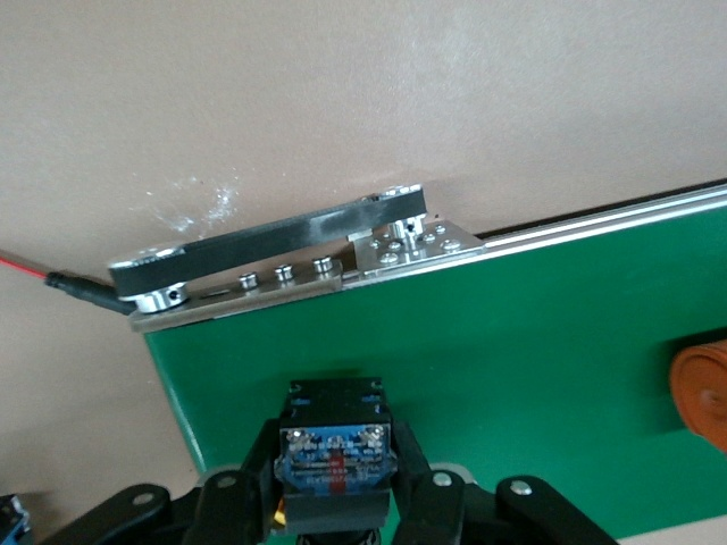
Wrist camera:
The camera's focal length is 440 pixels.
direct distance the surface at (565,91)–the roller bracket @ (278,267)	163 mm
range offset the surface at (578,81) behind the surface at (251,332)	47 mm
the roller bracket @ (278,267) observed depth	170 mm
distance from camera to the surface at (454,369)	175 mm
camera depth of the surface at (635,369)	180 mm
